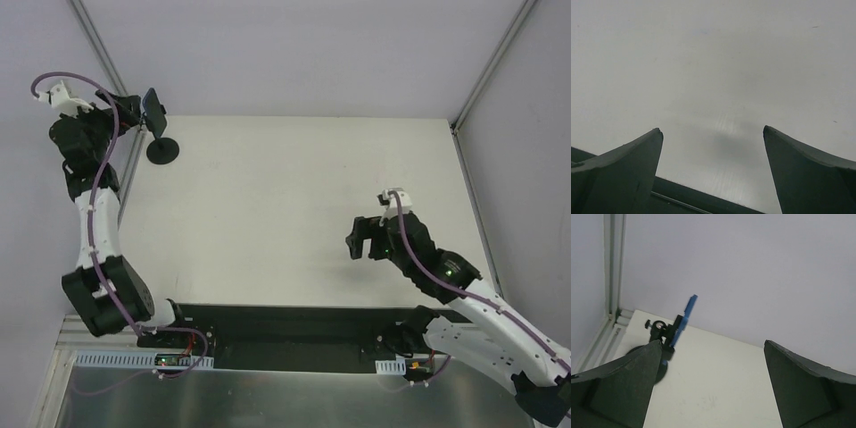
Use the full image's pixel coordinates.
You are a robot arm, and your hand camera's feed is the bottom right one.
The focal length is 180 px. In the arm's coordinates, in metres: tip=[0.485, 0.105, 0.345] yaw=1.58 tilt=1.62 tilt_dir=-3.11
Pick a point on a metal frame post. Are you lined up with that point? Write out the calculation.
Metal frame post: at (613, 267)
Where the gripper would land, going straight down: (648, 427)
Gap right in the image ≈ -0.187 m
Gap up in the image ≈ 0.314 m
Image right, in the arm's axes = (cos(yaw), sin(yaw)) = (cos(1.58), sin(1.58)) = (-0.009, 1.000)
Image up, in the arm's axes = (-sin(yaw), cos(yaw)) = (-1.000, -0.009)
Move = gap right × image right + gap up × image up = -0.187 × (-0.009, 1.000) + 0.314 × (-1.000, -0.009) = (-0.312, -0.190) m
New position = tip + move = (0.485, 0.105) + (-0.312, -0.190) = (0.173, -0.085) m
Length of the move = √((-0.312)² + (-0.190)²) = 0.365 m
Lined up (within 0.02 m)? 0.365 ≥ 0.02, so no
